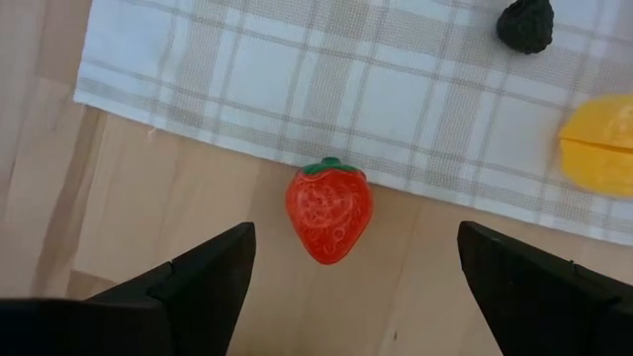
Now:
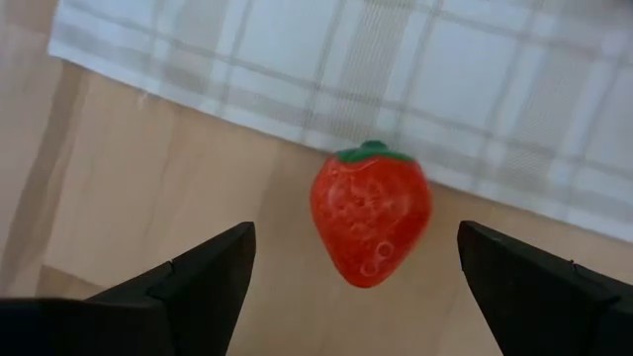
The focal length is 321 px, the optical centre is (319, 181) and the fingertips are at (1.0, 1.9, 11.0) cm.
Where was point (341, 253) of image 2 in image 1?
[309, 238]
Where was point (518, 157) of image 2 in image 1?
[437, 163]
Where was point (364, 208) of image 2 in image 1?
[322, 205]
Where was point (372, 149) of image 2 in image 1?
[327, 164]
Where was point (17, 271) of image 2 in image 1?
[49, 277]
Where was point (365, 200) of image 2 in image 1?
[322, 200]
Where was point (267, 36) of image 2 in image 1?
[247, 82]
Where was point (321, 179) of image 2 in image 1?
[292, 187]
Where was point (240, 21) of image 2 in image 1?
[226, 71]
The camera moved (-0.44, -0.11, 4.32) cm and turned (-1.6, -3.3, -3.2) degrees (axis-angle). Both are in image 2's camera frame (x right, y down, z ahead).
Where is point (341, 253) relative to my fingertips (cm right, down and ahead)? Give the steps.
In image 1: (309, 238)
Lens distortion: small
With the camera's turn undone = (309, 238) rotated by (1.6, 3.3, 3.2) degrees = (325, 229)
Disparity in y = 229 - 253 = -24 px
Pixels from centre = 229 - 181 = 48 px
Depth = (focal length · move down - pixels from centre · move ahead) / disparity = (321 · (-0.11) - 48 · 4.32) / (-24) = (-35.31 - 207.36) / (-24) = -242.67 / (-24) = 10.1 cm
Right of the camera = (x - centre x) · depth / focal length = (341 - 319) · 10.1 / 321 = 0.7 cm
Down from the camera = (y - centre y) · depth / focal length = (253 - 181) · 10.1 / 321 = 2.3 cm
From the fingertips = (right, down, depth) - fingertips = (0.7, 2.3, 10.1) - (1.0, 1.9, 11.0) = (-0.3, 0.4, -0.9) cm
Is that point where the fingertips would close? yes
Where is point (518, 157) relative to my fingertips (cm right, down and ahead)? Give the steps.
In image 1: (437, 163)
Lens distortion: small
With the camera's turn undone = (437, 163) rotated by (1.6, 3.3, 3.2) degrees = (460, 161)
Disparity in x = 460 - 518 = -58 px
Pixels from centre = 460 - 319 = 141 px
Depth = (focal length · move right - pixels from centre · move ahead) / disparity = (321 · (-0.44) - 141 · 4.32) / (-58) = (-141.24 - 609.12) / (-58) = -750.36 / (-58) = 12.9 cm
Right of the camera = (x - centre x) · depth / focal length = (518 - 319) · 12.9 / 321 = 8.0 cm
Down from the camera = (y - centre y) · depth / focal length = (157 - 181) · 12.9 / 321 = -1.0 cm
From the fingertips = (right, down, depth) - fingertips = (8.0, -1.0, 12.9) - (1.0, 1.9, 11.0) = (7.0, -2.9, 1.9) cm
Is that point where the fingertips would close? no
